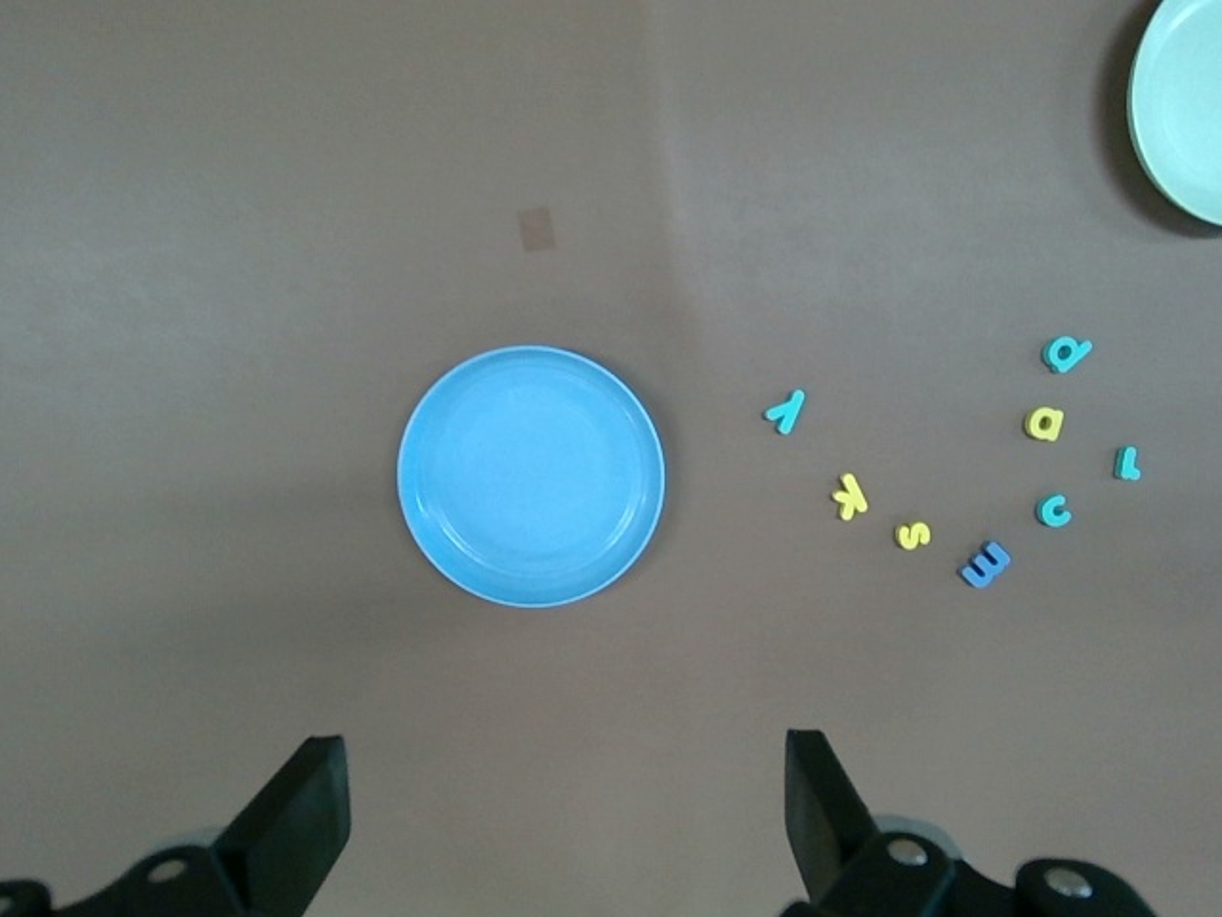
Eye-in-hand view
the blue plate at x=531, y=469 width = 19.7 cm.
